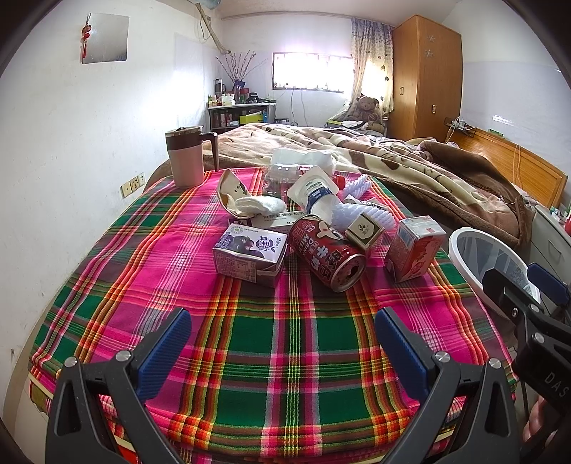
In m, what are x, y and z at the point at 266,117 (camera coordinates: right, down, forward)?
(-0.177, -1.405, 2.104)

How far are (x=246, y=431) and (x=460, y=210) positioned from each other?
0.785 m

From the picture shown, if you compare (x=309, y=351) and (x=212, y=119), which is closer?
(x=309, y=351)

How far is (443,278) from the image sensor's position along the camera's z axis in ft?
0.779

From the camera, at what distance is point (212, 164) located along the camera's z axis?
0.656m

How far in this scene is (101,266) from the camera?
23.6 cm

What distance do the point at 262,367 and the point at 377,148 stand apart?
1.016 m

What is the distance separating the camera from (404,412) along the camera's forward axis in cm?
11.5

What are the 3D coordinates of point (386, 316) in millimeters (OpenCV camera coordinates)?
(51, 34, 95)

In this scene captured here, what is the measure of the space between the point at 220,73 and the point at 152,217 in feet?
8.888

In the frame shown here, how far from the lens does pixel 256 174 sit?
493 mm

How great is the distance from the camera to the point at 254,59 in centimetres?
194.5

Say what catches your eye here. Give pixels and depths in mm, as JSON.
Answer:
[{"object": "red can", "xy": [327, 255], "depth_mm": 209}, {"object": "plaid cloth", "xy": [286, 350], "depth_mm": 171}]

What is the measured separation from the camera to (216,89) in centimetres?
203.8

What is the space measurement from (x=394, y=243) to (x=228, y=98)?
2.563 meters

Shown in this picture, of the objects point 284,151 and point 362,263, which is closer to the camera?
point 362,263

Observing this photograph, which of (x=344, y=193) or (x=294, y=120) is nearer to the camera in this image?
(x=344, y=193)

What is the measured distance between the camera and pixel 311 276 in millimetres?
245
